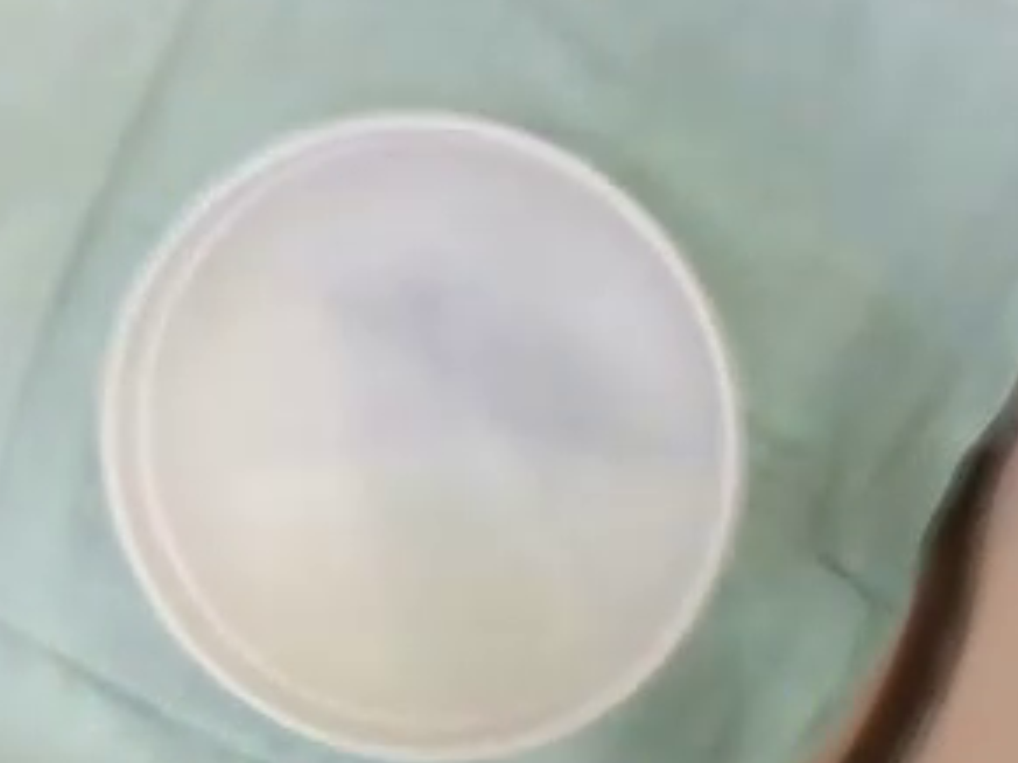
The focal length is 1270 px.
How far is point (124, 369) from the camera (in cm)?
23.4
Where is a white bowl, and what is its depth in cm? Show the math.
Pixel: (421, 432)
Edge pixels: (99, 437), (743, 437)
Size in the image = 743 - 99 = 644 px
Real size ≈ 12.4 cm
Depth = focal length × real size / size in the image = 1270 × 12.4 / 644 = 24.5 cm
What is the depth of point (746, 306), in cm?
24.6
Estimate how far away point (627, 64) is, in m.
0.24
